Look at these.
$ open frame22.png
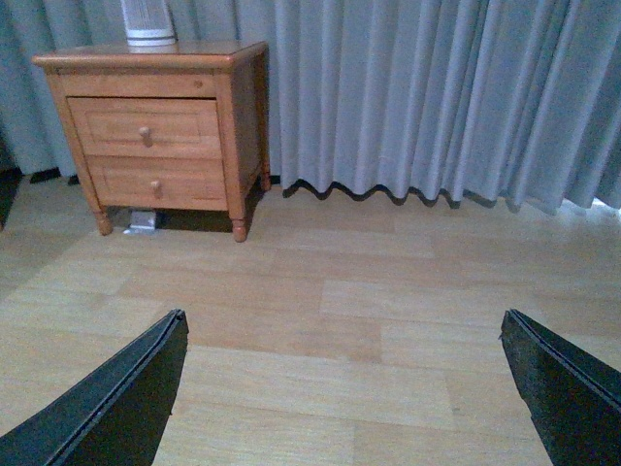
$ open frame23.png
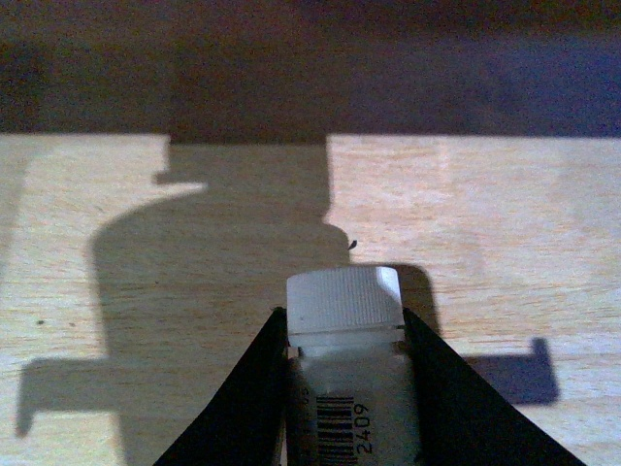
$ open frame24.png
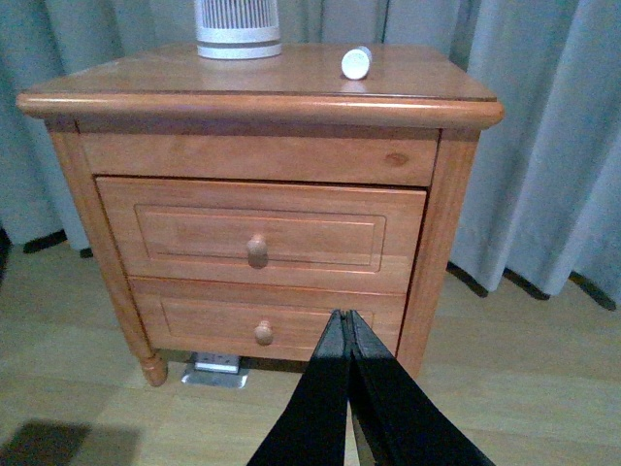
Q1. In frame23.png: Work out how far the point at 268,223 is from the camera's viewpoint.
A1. Roughly 139 mm

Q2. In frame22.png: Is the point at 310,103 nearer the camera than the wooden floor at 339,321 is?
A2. No

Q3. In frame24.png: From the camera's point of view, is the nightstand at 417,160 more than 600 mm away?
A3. No

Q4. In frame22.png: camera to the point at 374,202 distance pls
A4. Roughly 1336 mm

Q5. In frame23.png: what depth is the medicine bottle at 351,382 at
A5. Roughly 76 mm

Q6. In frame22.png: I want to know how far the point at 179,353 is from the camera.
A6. Roughly 95 mm

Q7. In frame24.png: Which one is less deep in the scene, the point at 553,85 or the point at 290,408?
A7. The point at 290,408

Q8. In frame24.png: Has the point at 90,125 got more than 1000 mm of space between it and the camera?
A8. No

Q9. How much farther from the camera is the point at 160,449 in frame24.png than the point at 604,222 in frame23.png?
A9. 447 mm

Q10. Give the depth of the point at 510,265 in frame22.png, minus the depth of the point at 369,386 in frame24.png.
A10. 976 mm

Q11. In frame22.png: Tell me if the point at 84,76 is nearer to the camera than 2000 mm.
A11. Yes

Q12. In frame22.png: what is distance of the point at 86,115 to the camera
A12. Roughly 916 mm

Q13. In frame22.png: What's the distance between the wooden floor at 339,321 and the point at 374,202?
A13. Roughly 581 mm

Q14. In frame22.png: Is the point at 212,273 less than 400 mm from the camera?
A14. No

